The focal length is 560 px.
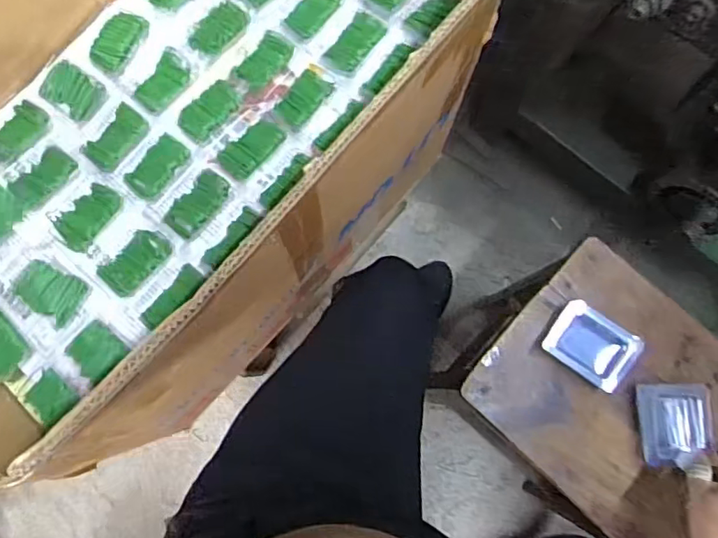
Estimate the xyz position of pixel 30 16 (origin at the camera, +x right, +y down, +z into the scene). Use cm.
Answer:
(-30.6, -23.5, 50.1)

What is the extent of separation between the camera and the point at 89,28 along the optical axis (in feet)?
1.79

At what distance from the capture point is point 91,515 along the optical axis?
1.05 meters

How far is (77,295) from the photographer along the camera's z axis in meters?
0.48

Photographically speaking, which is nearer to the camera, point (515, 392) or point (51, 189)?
point (51, 189)

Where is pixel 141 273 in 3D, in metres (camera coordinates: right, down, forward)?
(-0.195, 0.004, 0.489)

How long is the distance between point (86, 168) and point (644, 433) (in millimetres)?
649

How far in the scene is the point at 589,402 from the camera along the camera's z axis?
0.64m

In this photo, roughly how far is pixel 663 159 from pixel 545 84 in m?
0.25

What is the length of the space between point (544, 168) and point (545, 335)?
1.984 ft

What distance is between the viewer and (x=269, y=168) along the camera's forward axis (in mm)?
529

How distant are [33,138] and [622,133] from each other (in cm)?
98.1

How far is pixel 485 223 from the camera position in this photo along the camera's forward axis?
1.23 m

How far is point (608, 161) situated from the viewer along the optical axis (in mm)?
1124

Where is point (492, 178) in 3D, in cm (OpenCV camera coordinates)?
(28.0, -19.1, 119.4)

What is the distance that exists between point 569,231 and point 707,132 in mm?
358

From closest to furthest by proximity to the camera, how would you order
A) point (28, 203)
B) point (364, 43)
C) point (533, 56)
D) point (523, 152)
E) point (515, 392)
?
point (28, 203), point (364, 43), point (515, 392), point (533, 56), point (523, 152)

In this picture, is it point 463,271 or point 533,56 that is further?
point 463,271

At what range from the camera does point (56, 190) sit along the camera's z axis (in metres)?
0.51

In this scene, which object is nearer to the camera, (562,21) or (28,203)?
(28,203)

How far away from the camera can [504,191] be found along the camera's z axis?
1197 mm

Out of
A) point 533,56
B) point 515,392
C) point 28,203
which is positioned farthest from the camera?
point 533,56

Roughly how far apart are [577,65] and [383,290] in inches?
29.88
